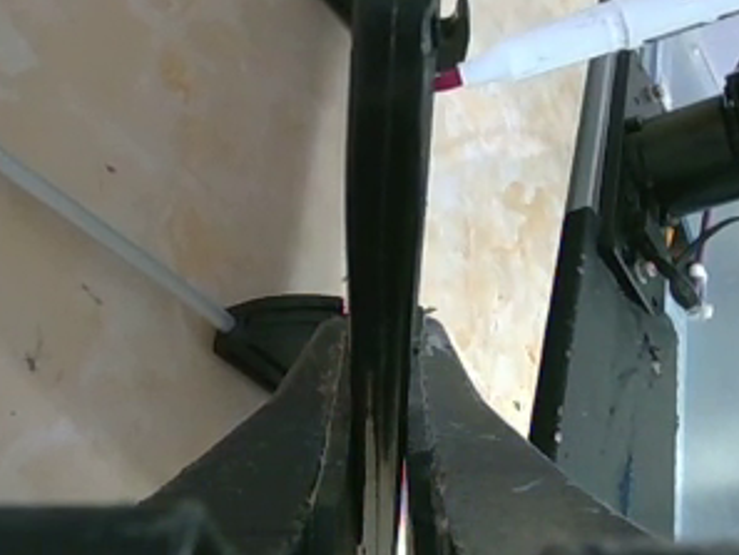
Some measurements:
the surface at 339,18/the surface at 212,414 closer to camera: the surface at 212,414
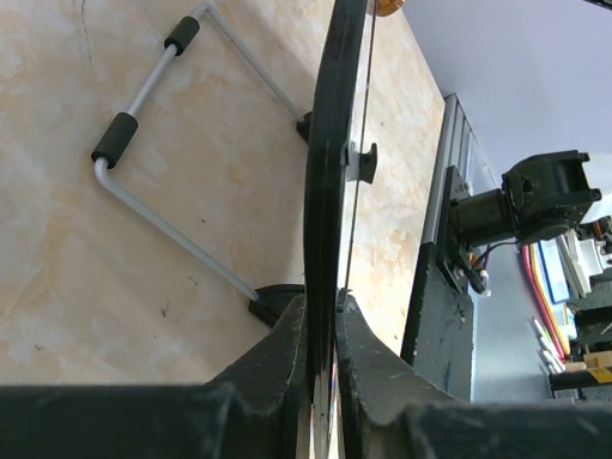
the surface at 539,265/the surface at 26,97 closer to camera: the surface at 26,97
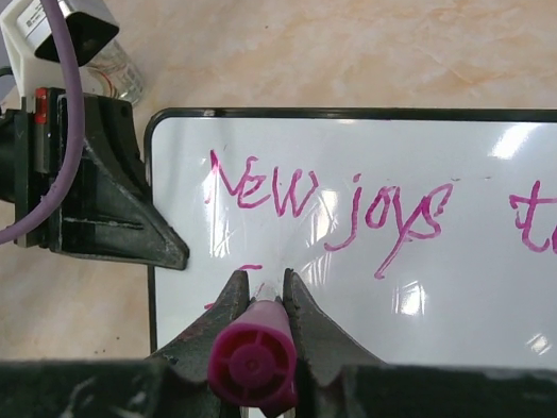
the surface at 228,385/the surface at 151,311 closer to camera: the surface at 228,385
